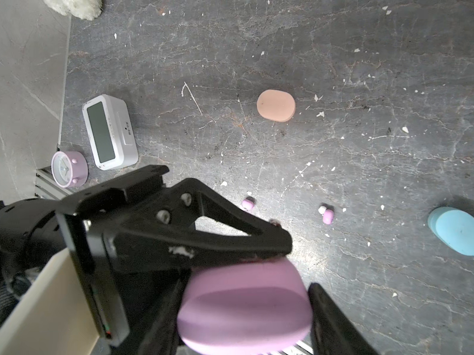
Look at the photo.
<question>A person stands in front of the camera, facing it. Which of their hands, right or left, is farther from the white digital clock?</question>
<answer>Left.</answer>
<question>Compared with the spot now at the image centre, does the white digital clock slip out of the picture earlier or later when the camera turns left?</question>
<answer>Later.</answer>
